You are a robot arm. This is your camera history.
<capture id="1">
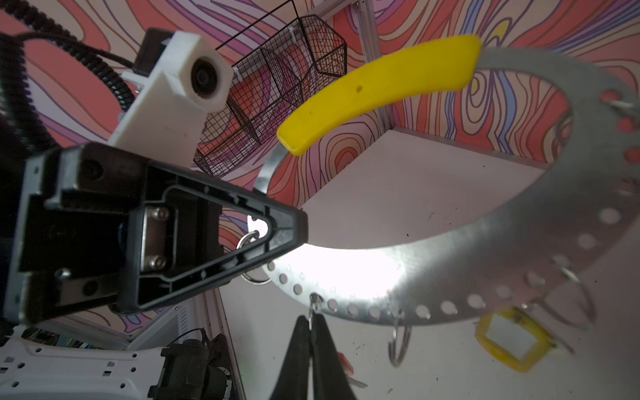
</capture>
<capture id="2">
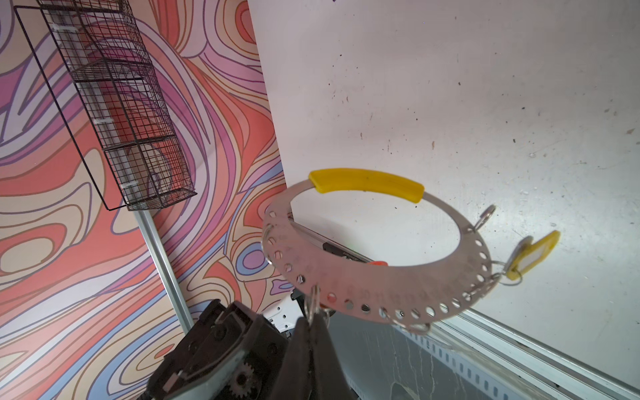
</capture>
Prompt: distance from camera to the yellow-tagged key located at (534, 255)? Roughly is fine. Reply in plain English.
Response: The distance between the lens and the yellow-tagged key located at (534, 255) is 0.23 metres.

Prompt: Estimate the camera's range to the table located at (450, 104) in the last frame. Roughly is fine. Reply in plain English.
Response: The camera depth at the table located at (450, 104) in the last frame is 0.26 metres.

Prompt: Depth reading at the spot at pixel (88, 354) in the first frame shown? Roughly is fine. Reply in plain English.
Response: The camera is separated from the spot at pixel (88, 354) in the first frame shown by 0.31 metres.

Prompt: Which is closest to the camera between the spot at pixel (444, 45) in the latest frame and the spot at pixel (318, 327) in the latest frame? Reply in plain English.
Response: Comparing the spot at pixel (444, 45) in the latest frame and the spot at pixel (318, 327) in the latest frame, the smaller distance from the camera belongs to the spot at pixel (318, 327) in the latest frame.

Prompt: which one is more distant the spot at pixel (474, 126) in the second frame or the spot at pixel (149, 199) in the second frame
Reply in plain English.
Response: Seen from the camera, of the spot at pixel (474, 126) in the second frame and the spot at pixel (149, 199) in the second frame the further one is the spot at pixel (149, 199) in the second frame.

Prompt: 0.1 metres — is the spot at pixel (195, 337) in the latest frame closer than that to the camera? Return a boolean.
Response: false

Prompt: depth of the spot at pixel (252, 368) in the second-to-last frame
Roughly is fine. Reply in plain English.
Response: The spot at pixel (252, 368) in the second-to-last frame appears at a camera distance of 0.44 metres.

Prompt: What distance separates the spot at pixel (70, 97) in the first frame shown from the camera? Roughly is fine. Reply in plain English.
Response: From where the picture was taken, the spot at pixel (70, 97) in the first frame shown is about 0.40 metres away.

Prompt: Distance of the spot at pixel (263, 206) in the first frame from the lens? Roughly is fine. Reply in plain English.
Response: The spot at pixel (263, 206) in the first frame appears at a camera distance of 0.10 metres.

